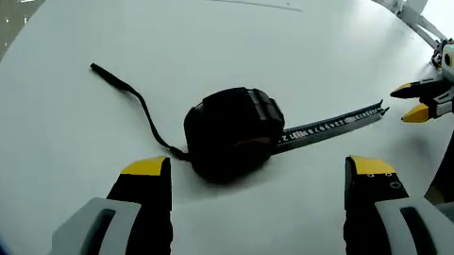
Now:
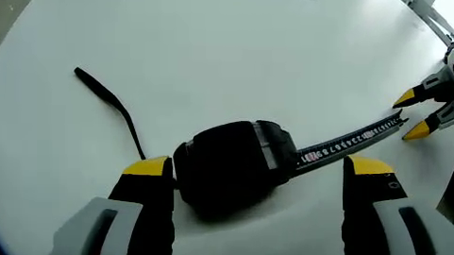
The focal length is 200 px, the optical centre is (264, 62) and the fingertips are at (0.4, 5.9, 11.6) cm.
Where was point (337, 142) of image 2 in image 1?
[321, 124]
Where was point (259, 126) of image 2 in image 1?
[258, 101]
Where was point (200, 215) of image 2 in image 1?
[206, 180]
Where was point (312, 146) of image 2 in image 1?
[299, 127]
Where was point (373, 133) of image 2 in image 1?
[355, 119]
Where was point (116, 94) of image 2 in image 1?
[131, 85]
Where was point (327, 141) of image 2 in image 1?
[312, 123]
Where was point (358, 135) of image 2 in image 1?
[340, 120]
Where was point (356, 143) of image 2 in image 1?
[339, 125]
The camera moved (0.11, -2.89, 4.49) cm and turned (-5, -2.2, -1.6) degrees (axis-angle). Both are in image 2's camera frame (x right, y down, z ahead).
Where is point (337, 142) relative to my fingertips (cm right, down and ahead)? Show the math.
Match in image 1: (321, 124)
Lens distortion: too large to triangulate
Depth ≈ 21.4 cm
Right of the camera ≈ 8.7 cm
Down from the camera ≈ 9.5 cm
Offset = (right, down, depth) − fingertips = (8.7, 9.5, 21.4) − (0.4, 5.9, 11.6) = (8.3, 3.6, 9.8) cm
Would closing now pinch that exact spot? no
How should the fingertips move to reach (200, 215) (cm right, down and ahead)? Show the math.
Match in image 1: (206, 180)
Lens distortion: too large to triangulate
Depth ≈ 12.6 cm
Right of the camera ≈ -5.4 cm
Down from the camera ≈ 13.0 cm
Offset = (right, down, depth) − fingertips = (-5.4, 13.0, 12.6) − (0.4, 5.9, 11.6) = (-5.8, 7.1, 1.0) cm
Would closing now pinch that exact spot? no
